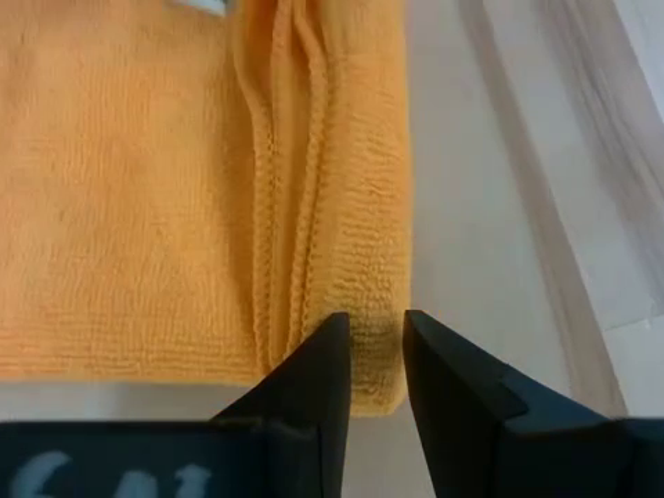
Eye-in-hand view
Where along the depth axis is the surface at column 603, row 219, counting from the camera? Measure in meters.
Around 0.131 m.
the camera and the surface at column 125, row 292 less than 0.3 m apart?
Yes.
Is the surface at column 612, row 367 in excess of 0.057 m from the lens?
Yes.
